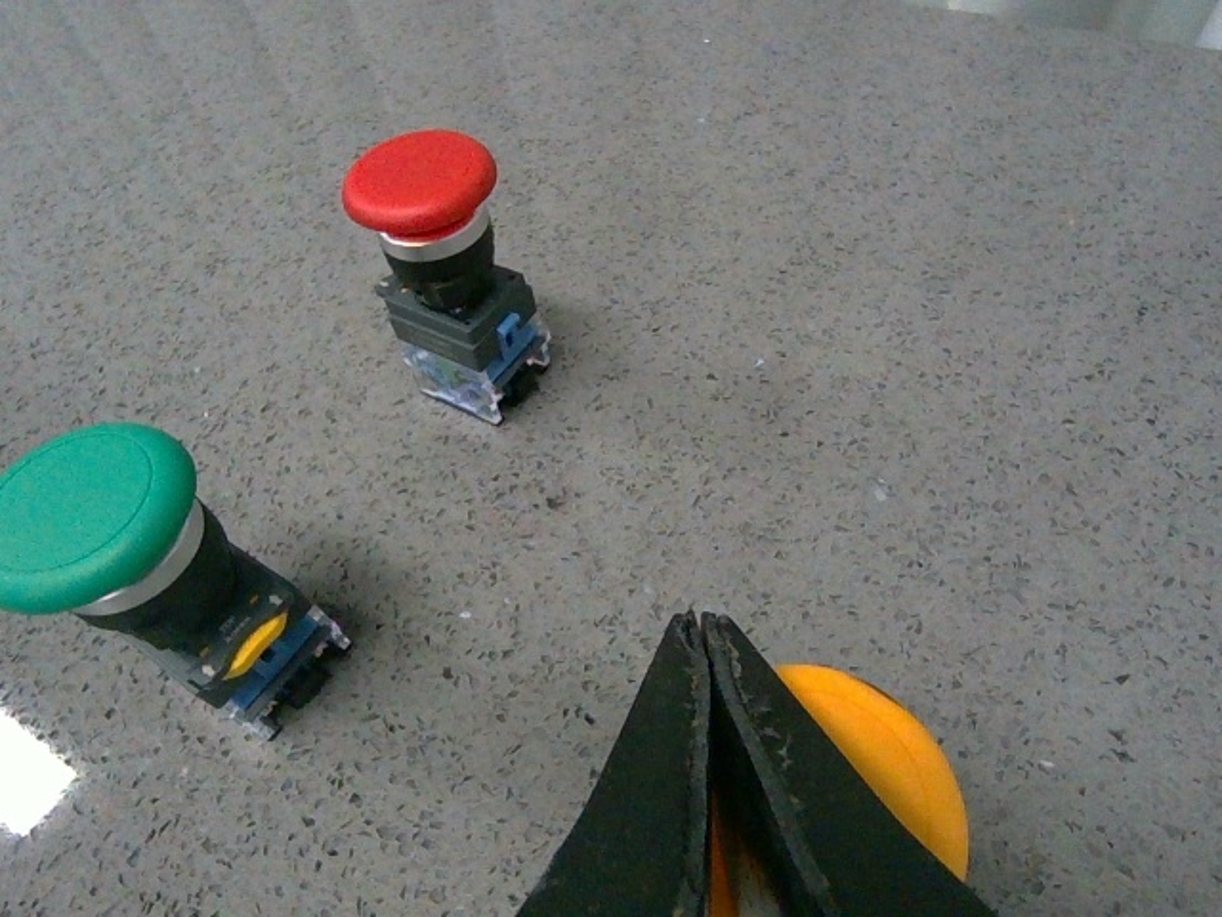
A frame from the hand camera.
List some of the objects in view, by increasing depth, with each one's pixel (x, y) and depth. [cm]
1. green push button: [88, 514], 13.9 cm
2. red push button: [422, 184], 18.8 cm

